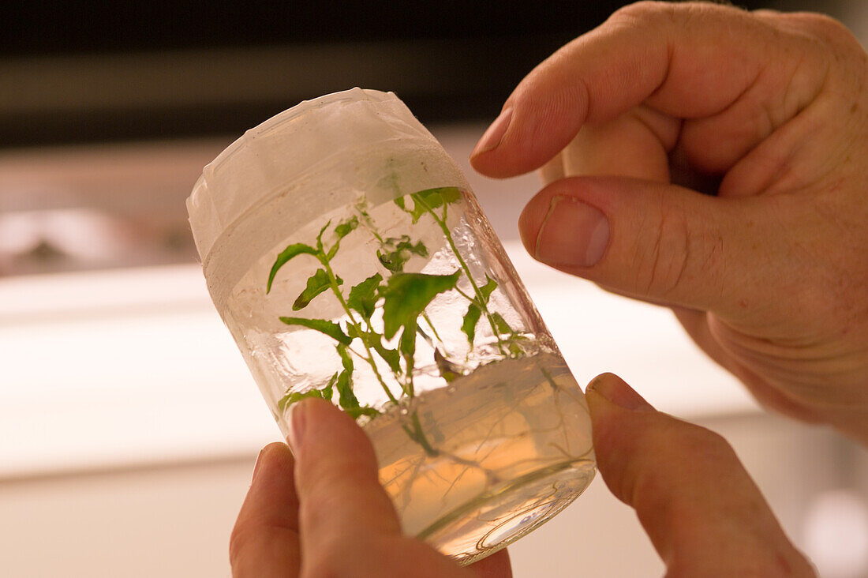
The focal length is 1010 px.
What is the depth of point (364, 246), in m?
0.22
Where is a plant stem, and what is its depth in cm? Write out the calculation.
Pixel: (463, 268)
Opposite edges: (418, 197), (505, 353)
Apparent span = sqrt((505 - 418)^2 + (353 - 197)^2) = 179 px
Physical span ≈ 4.0 cm
Depth = focal length * physical span / apparent span = 1010 * 4.0 / 179 = 22.6 cm
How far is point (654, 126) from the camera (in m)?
0.31
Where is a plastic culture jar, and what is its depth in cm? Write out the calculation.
Pixel: (392, 315)
Opposite edges: (257, 127), (541, 519)
Apparent span = sqrt((541 - 257)^2 + (519 - 127)^2) = 484 px
Physical span ≈ 10.4 cm
Depth = focal length * physical span / apparent span = 1010 * 10.4 / 484 = 21.7 cm
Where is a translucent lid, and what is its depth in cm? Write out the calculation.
Pixel: (309, 174)
Opposite edges: (192, 229), (421, 124)
Apparent span = sqrt((421 - 192)^2 + (229 - 124)^2) = 252 px
Physical span ≈ 5.5 cm
Depth = focal length * physical span / apparent span = 1010 * 5.5 / 252 = 22.0 cm
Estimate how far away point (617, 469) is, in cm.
23.4
